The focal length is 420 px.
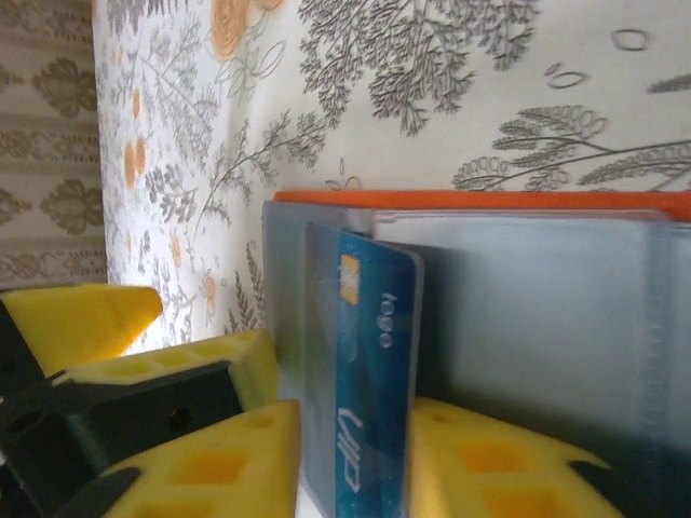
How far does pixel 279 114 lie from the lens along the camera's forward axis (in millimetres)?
151

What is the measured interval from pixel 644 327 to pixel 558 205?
1.00 inches

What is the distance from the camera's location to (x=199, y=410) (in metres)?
0.104

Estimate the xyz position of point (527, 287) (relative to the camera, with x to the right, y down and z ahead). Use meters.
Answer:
(0.031, 0.005, 0.073)

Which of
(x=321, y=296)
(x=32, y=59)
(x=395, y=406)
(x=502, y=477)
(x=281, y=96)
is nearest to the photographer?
(x=502, y=477)

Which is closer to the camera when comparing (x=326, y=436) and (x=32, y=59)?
(x=326, y=436)

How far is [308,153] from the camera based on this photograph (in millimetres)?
138

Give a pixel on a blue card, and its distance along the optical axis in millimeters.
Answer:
[373, 368], 86 millimeters

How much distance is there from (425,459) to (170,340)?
0.840 ft

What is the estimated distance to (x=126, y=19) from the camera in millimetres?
323

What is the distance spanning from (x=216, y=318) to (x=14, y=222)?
42.1 centimetres

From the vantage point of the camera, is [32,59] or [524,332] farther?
[32,59]

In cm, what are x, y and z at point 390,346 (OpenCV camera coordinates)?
(0.8, 1.7, 8.3)

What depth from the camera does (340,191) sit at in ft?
0.414

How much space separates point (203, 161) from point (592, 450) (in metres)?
0.201

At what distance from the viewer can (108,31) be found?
0.381 m

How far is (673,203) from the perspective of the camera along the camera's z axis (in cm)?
6.2

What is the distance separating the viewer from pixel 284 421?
0.258 ft
